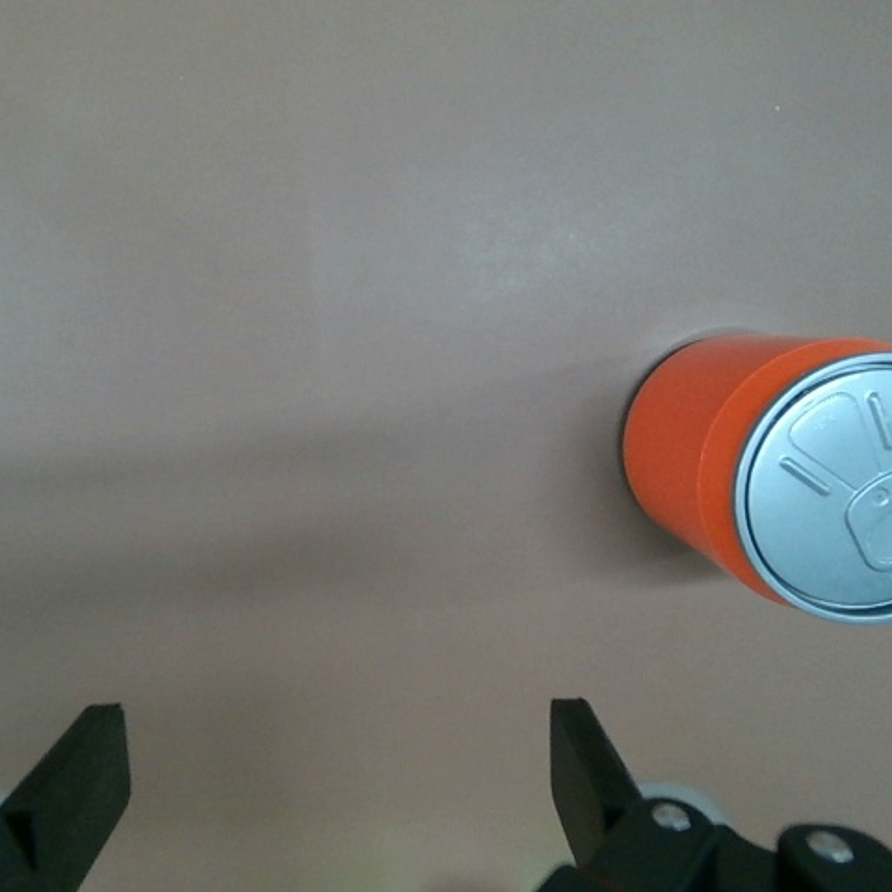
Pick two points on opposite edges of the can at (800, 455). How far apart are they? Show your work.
Physical span ≈ 16.5 cm
Opposite edges: (800, 339), (800, 606)
Apparent span = 606 - 339 = 267 px
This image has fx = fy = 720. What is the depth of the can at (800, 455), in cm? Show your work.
Distance from the camera = focal length · physical span / apparent span = 720 · 16.5 / 267 = 44.5 cm
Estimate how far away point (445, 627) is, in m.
0.659
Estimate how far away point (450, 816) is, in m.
0.691
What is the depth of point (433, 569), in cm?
65.0
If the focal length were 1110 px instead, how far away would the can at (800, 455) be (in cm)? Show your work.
Distance from the camera = focal length · physical span / apparent span = 1110 · 16.5 / 267 = 68.6 cm
